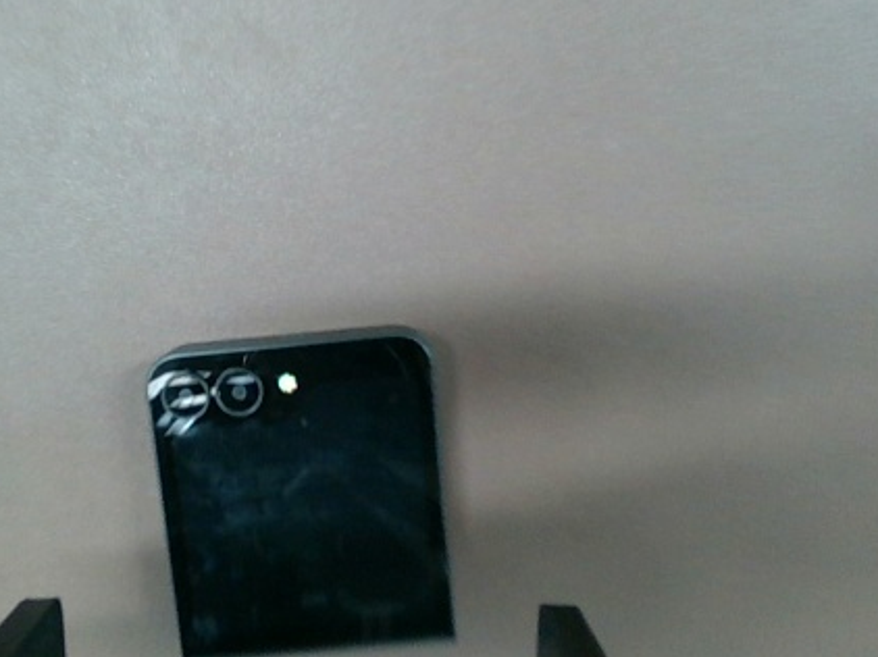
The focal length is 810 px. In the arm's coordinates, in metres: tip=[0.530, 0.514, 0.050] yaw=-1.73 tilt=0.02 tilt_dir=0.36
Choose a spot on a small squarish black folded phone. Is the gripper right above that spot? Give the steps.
Small squarish black folded phone: at (306, 495)
Going straight down, the gripper lands at: (319, 543)
Gap right in the picture ≈ -0.002 m
Gap up in the picture ≈ 0.013 m
Picture right, in the arm's axes = (cos(yaw), sin(yaw)) = (cos(-1.73), sin(-1.73)) = (-0.159, -0.987)
Picture up, in the arm's axes = (-sin(yaw), cos(yaw)) = (0.987, -0.159)
Move = gap right × picture right + gap up × picture up = -0.002 × (-0.159, -0.987) + 0.013 × (0.987, -0.159) = (0.013, 0.000) m
Target = tip + move = (0.530, 0.514) + (0.013, 0.000) = (0.543, 0.514) m
Length of the move = √(0.013² + 0.000²) = 0.013 m
Lined up (within 0.02 m)? 0.013 < 0.02, so yes
